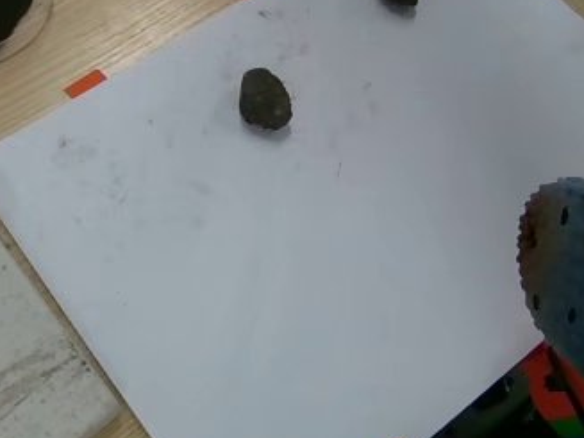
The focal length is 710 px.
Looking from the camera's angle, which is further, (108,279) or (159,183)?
(159,183)

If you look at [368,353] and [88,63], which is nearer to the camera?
[368,353]

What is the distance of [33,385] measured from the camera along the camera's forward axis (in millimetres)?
256

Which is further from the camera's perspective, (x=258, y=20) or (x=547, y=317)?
(x=258, y=20)

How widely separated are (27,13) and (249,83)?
11.8 cm

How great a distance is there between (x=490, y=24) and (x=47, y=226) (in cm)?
24.5

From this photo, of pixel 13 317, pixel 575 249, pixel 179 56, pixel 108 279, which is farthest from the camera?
pixel 179 56

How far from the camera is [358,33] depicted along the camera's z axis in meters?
0.362

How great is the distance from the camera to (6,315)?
26.4 cm

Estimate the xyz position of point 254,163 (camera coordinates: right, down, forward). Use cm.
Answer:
(-1.8, -2.5, 32.3)

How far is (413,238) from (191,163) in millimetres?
104

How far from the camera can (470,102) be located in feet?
1.166

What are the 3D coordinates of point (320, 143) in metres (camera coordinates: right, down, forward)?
(0.012, -0.035, 0.332)

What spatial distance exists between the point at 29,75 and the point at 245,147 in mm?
109

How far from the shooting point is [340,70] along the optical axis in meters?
0.350

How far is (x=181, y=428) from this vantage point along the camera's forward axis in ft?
0.891

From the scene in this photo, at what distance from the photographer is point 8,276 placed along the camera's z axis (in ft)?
0.886

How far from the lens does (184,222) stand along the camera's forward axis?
0.305 metres

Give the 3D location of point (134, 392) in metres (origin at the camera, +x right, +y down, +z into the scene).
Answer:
(-0.062, 0.069, 0.273)

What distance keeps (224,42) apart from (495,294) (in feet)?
0.566

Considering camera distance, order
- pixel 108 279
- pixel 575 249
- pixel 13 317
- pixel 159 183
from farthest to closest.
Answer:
pixel 159 183 → pixel 108 279 → pixel 13 317 → pixel 575 249

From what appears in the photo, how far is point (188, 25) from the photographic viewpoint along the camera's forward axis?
347 mm

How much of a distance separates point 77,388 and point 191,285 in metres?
0.064
